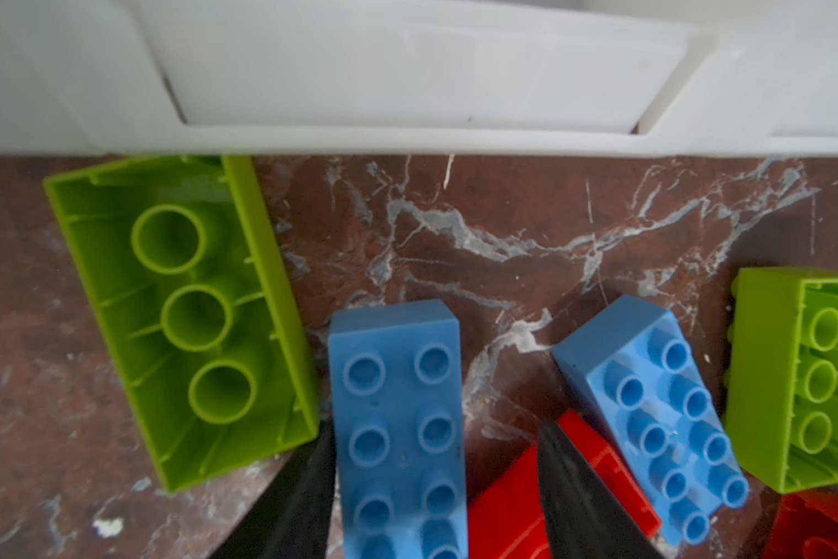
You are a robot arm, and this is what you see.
<question>If this photo were flipped top-to-bottom, would the green lego near 800,333 be to the right or left of the blue lego near 627,363?
A. left B. right</question>
<answer>B.</answer>
<question>To move the view from the blue lego near 627,363 over to the green lego near 800,333, should the camera pan left or right?
A. right B. left</question>
<answer>A.</answer>
